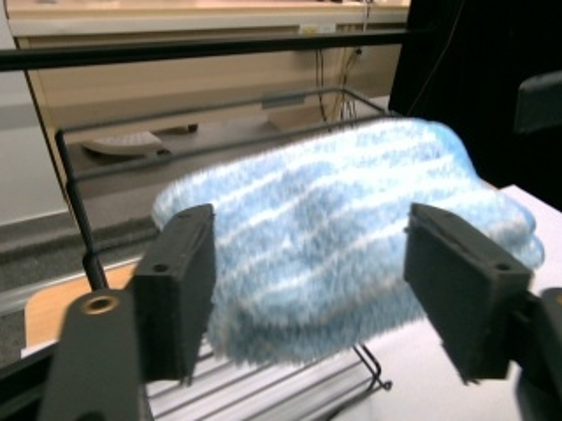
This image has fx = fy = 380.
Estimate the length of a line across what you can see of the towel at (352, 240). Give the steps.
True size ≈ 8.4 cm
Endpoints: (309, 139), (390, 329)
Size in the image = √((390 - 309)² + (329 - 139)²) = 207 px
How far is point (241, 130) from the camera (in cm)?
219.6
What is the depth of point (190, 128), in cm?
214.4
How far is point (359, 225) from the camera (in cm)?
13.0
